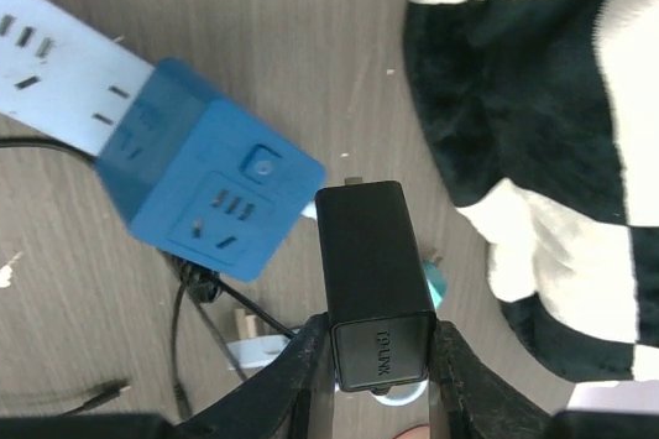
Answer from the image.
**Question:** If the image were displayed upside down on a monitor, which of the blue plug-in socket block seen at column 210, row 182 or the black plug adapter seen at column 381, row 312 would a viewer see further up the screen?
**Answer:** The black plug adapter.

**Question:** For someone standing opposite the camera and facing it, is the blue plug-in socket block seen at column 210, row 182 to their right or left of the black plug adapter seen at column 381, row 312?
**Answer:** Right.

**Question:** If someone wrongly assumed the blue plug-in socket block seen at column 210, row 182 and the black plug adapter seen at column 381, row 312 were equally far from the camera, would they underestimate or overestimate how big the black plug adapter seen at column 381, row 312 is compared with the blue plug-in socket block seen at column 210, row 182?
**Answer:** Overestimate.

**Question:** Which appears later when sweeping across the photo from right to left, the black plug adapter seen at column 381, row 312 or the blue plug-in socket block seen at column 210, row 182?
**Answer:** The blue plug-in socket block.

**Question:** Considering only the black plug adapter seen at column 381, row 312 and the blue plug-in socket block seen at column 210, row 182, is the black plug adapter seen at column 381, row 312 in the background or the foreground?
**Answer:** The foreground.

